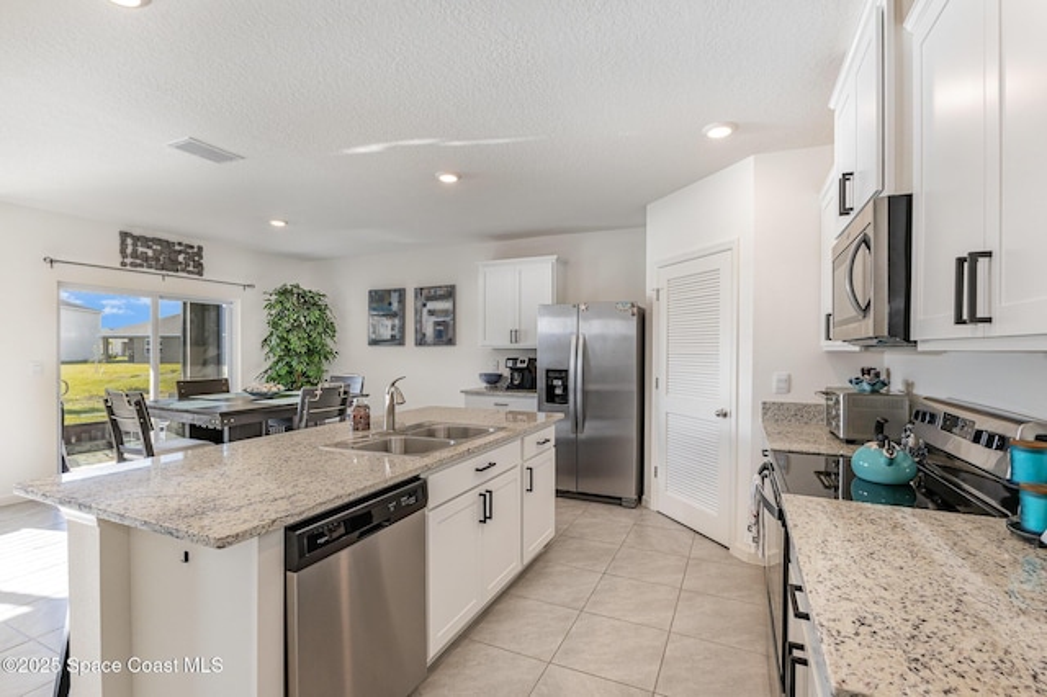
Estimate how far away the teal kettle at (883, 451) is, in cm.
159.2
